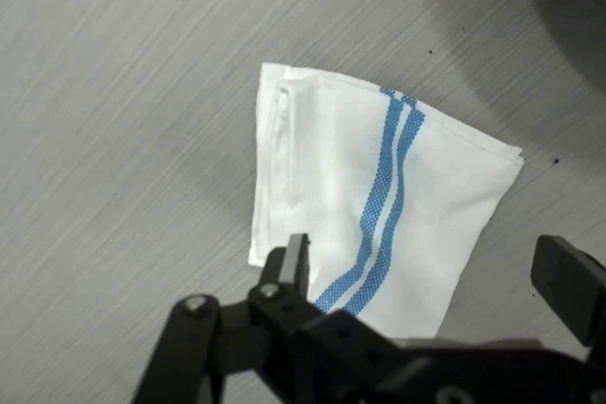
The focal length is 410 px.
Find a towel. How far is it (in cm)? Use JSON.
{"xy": [347, 184], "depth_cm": 24.4}
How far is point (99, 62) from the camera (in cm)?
23.8
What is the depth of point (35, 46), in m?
0.234
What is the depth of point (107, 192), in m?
0.275
